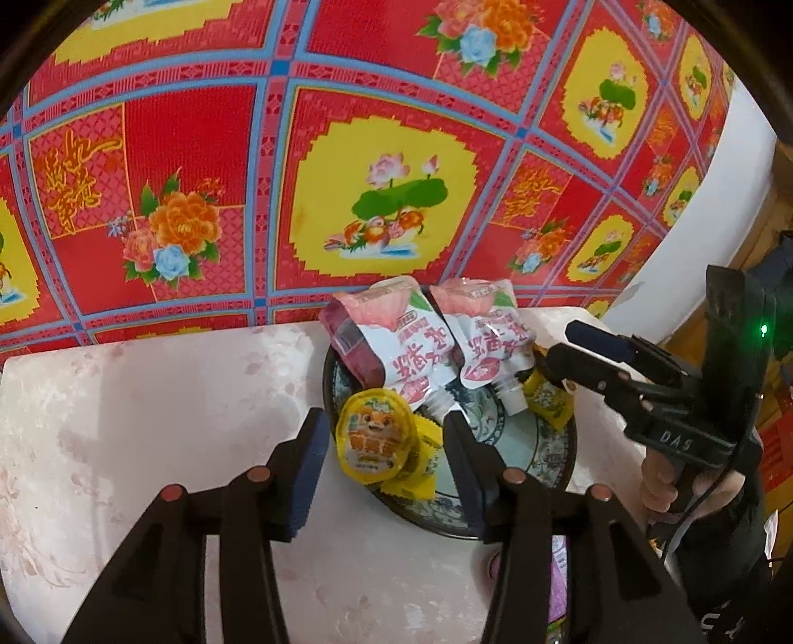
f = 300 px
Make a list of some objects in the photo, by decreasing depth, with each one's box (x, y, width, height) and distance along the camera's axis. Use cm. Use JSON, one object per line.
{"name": "pink jelly pouch", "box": [430, 278, 106, 111], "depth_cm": 19.1}
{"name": "yellow snack packet", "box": [523, 369, 51, 62], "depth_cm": 18.1}
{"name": "round patterned plate", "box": [323, 348, 253, 190], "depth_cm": 17.7}
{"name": "pink jelly pouch", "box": [320, 276, 136, 134], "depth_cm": 15.0}
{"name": "yellow snack packet", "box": [335, 389, 82, 96], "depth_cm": 13.2}
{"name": "yellow snack packet", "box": [380, 415, 63, 85], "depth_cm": 12.8}

